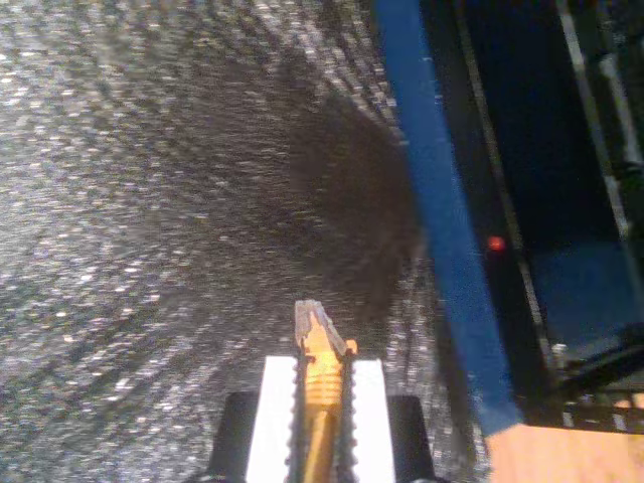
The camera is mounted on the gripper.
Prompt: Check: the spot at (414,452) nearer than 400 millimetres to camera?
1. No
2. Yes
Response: 2

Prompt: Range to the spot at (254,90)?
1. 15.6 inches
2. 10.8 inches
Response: 1

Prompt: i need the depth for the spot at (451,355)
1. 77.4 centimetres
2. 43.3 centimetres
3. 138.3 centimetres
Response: 2

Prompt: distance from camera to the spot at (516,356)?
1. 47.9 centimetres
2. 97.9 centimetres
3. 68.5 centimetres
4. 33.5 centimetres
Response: 1

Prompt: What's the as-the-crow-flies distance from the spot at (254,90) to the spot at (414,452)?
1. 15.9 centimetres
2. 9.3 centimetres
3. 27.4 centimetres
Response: 3

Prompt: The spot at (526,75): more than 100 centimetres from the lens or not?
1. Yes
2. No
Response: 2

